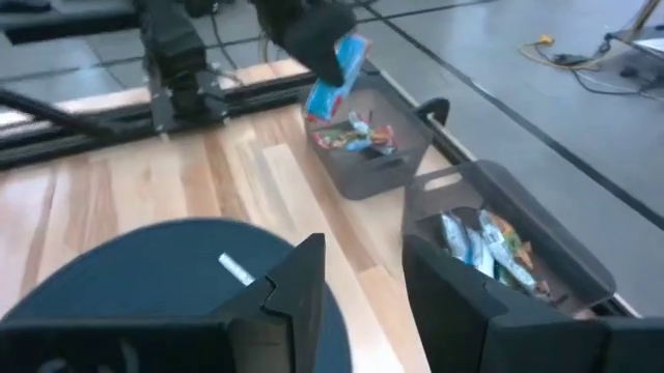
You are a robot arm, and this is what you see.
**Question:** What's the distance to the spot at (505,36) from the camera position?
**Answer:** About 2.94 meters

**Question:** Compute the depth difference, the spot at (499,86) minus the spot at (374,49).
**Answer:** About -0.39 meters

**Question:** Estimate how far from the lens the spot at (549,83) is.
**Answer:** About 2.38 meters

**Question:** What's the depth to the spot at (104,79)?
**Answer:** About 2.40 meters

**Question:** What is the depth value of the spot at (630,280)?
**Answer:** About 1.32 meters

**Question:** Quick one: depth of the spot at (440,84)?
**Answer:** About 2.38 meters

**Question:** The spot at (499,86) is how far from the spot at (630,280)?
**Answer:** About 1.51 meters

